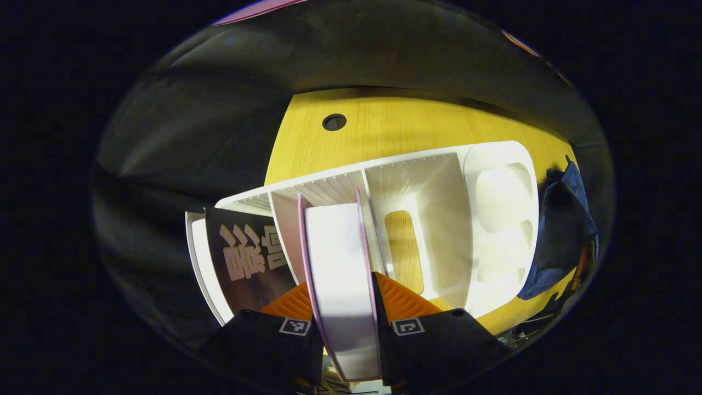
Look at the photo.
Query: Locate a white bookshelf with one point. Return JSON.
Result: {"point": [439, 219]}
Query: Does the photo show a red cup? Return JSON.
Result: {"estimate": false}
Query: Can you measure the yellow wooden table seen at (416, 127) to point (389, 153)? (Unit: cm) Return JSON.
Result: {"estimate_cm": 9.5}
